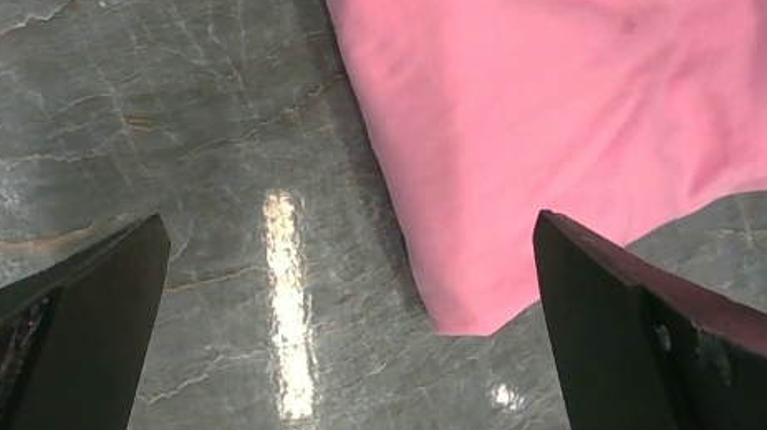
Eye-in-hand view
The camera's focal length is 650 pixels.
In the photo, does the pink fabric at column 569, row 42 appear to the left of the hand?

No.

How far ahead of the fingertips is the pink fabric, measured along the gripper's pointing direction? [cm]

Around 12.0 centimeters forward.

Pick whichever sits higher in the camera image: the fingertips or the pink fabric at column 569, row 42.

In the camera image, the pink fabric at column 569, row 42 appears higher than the fingertips.

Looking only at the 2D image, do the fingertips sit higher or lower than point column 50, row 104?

In the 2D image, the fingertips appear lower than point column 50, row 104.

